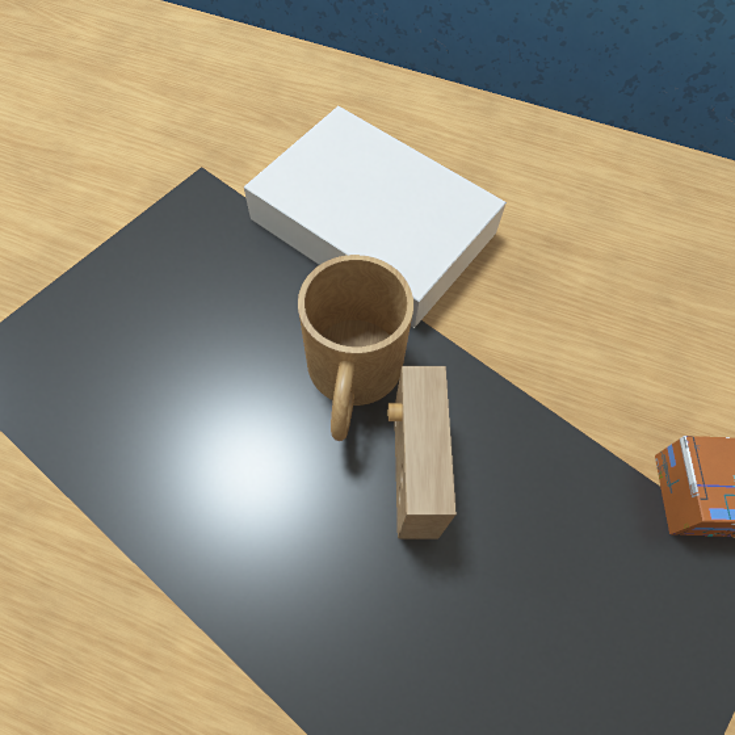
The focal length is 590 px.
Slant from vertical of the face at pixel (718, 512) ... 90 deg
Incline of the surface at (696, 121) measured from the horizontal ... 90 deg
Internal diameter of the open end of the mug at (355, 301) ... 0.066 metres
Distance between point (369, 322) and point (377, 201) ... 0.098 metres
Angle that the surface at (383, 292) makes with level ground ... 90 deg
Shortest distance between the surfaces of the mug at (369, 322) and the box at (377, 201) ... 0.015 metres
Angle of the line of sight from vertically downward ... 26 deg
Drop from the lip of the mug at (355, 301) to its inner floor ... 0.077 metres
